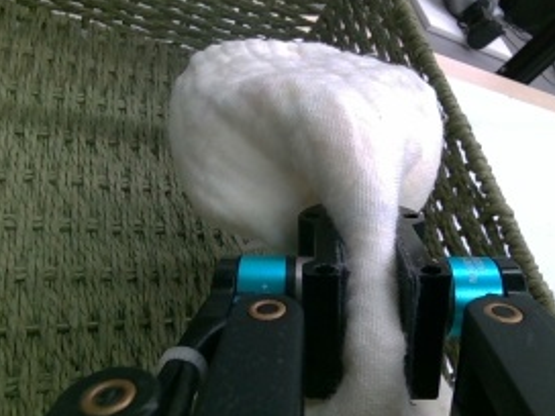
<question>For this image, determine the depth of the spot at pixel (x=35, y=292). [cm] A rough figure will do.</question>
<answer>Looks like 19 centimeters.</answer>
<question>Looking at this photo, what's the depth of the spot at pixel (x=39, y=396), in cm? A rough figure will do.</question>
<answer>Depth: 17 centimeters.</answer>
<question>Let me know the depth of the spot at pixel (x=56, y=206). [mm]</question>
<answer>About 212 millimeters from the camera.</answer>
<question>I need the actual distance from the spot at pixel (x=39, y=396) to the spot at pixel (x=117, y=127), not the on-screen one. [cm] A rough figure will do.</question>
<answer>Looks like 14 centimeters.</answer>
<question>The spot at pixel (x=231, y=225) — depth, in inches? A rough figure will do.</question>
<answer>Estimated at 5 inches.</answer>
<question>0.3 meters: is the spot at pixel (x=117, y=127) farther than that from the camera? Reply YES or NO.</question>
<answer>NO</answer>
